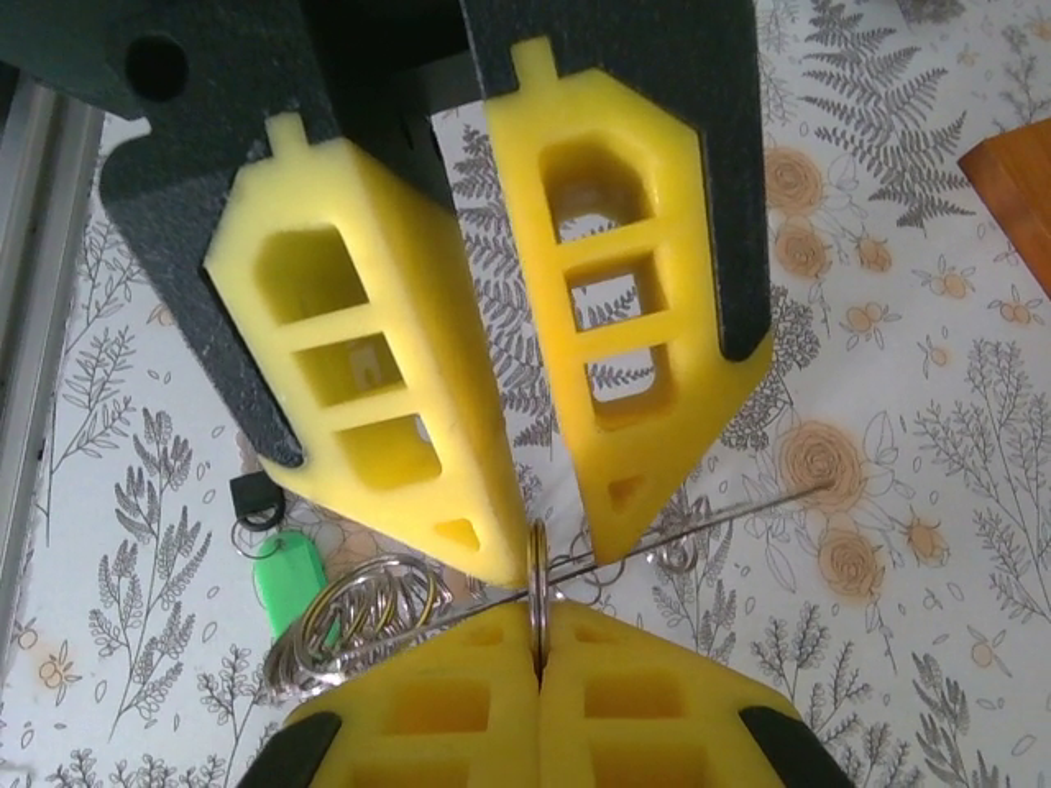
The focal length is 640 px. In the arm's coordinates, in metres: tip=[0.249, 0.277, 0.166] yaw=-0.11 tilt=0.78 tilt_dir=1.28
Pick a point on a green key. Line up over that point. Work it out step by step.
Green key: at (284, 581)
Spot straight below the gripper: (462, 623)
Gap right in the image ≈ -0.063 m
Gap up in the image ≈ 0.015 m
Image right, in the arm's axes = (cos(yaw), sin(yaw)) = (cos(-0.11), sin(-0.11)) = (0.994, -0.110)
Image up, in the arm's axes = (-sin(yaw), cos(yaw)) = (0.110, 0.994)
Move = gap right × image right + gap up × image up = -0.063 × (0.994, -0.110) + 0.015 × (0.110, 0.994) = (-0.061, 0.022) m
New position = tip + move = (0.249, 0.277) + (-0.061, 0.022) = (0.188, 0.299) m
Distance to move = √((-0.061)² + 0.022²) = 0.065 m
Lined up already (within 0.02 m)? 0.065 ≥ 0.02, so no
